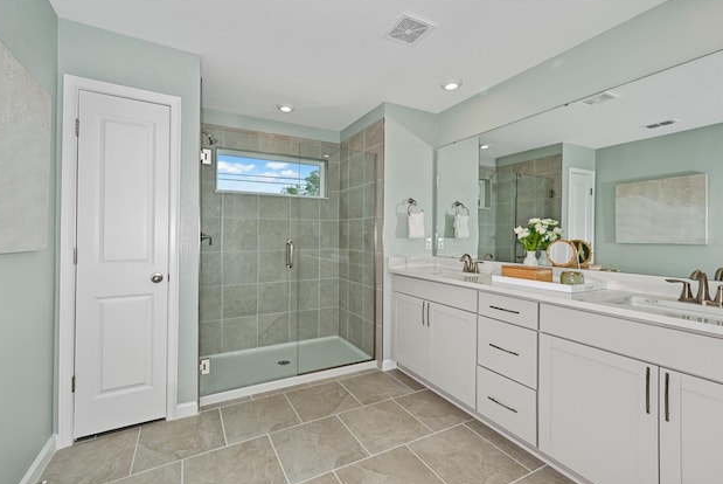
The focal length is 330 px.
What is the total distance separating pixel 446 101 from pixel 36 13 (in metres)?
2.74

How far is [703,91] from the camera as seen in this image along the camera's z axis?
1628 millimetres

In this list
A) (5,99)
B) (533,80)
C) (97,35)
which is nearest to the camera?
(5,99)

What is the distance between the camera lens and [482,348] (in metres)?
2.08

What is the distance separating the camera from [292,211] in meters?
3.03

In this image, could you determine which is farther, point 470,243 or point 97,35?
point 470,243

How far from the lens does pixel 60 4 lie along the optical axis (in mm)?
1759

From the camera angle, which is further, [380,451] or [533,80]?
[533,80]

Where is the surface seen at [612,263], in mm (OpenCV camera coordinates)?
(1487, 128, 1965)

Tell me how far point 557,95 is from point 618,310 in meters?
1.51

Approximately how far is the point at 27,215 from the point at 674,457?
2807mm

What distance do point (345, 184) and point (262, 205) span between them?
88cm

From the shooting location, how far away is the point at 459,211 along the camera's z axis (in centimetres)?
309

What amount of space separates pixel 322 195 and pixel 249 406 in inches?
77.2

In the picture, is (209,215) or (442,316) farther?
(209,215)

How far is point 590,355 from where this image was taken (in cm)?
151

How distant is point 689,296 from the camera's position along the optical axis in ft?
5.25

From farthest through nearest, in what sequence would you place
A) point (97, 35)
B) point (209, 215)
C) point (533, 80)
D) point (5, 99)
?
point (209, 215), point (533, 80), point (97, 35), point (5, 99)

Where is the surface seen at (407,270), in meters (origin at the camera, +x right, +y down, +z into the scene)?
(0.41, 0.26, 3.00)

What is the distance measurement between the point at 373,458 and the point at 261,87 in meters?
2.81

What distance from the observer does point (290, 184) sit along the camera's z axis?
9.85 ft

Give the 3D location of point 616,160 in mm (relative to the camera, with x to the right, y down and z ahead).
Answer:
(1489, -476, 1942)

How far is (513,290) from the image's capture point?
1.91m
